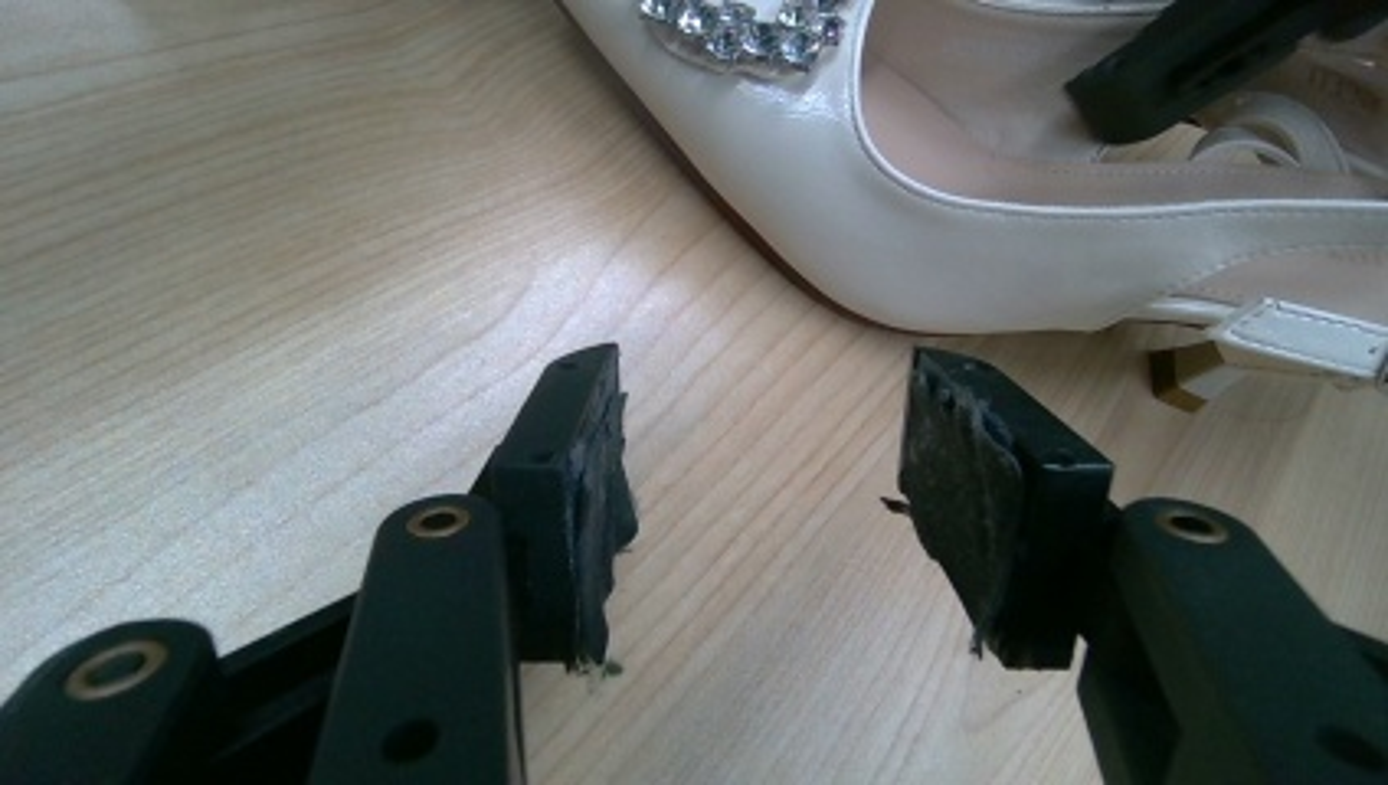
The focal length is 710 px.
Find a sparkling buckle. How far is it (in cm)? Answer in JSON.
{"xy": [715, 34], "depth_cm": 14.0}
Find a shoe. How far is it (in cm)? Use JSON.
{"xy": [869, 155], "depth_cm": 13.9}
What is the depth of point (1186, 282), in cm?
13.6
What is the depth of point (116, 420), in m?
0.11
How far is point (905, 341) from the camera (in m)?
0.18
